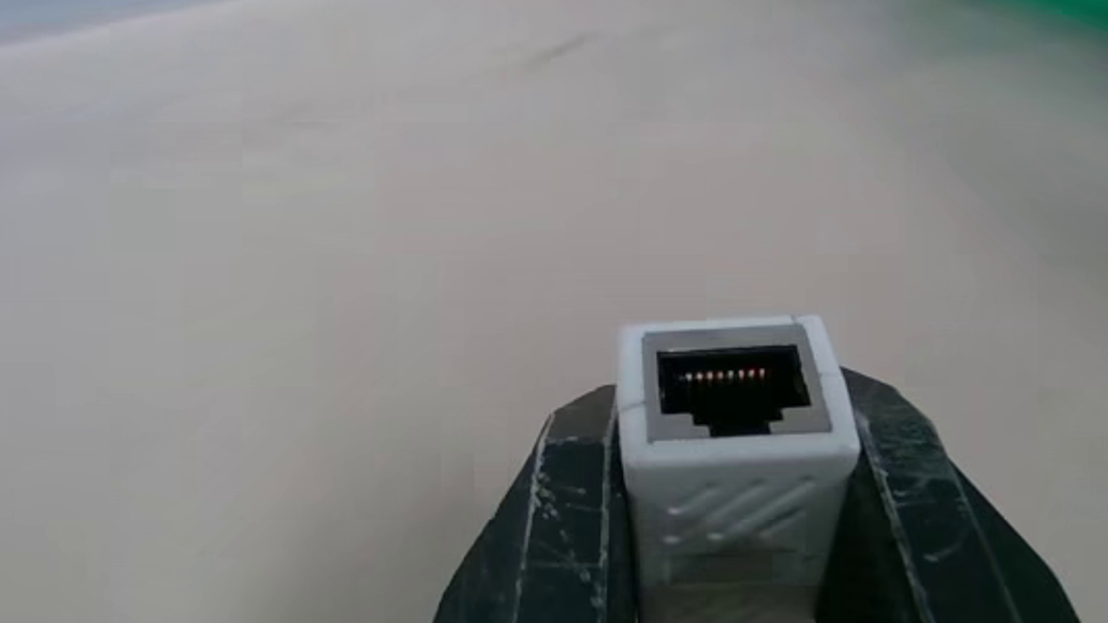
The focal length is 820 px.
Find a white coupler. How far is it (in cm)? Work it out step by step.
Location: (727, 458)
Edges: (626, 488), (850, 475)
Size in the image = √((850 − 626)² + (488 − 475)²) = 224 px
Actual size ≈ 1.9 cm
Depth = focal length × actual size / size in the image = 820 × 1.9 / 224 = 7.0 cm
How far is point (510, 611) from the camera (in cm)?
6.0
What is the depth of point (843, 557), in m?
0.071
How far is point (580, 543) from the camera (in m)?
0.063
